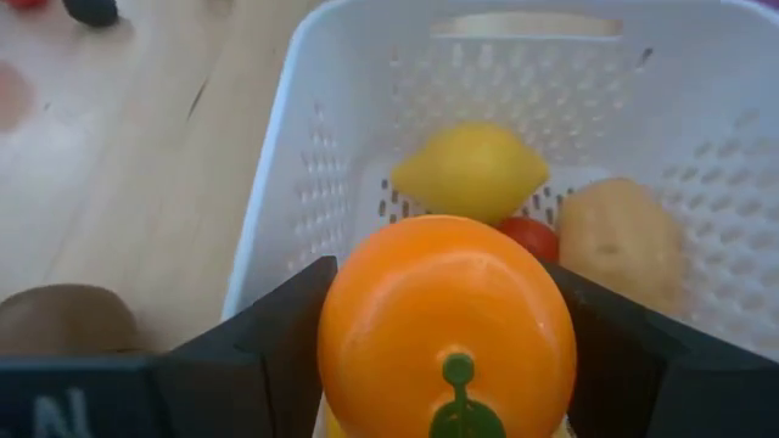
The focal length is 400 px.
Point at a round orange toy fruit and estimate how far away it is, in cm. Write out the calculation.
Location: (447, 344)
Opposite edges: (320, 326), (571, 326)
Span in the image = 571 - 320 = 251 px
Real span ~ 4.8 cm
Depth = focal length * real span / span in the image = 400 * 4.8 / 251 = 7.6 cm
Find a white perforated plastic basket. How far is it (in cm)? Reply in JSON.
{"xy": [645, 104], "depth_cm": 15.0}
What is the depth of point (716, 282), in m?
0.134
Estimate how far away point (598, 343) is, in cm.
6.9
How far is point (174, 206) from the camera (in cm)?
19.9
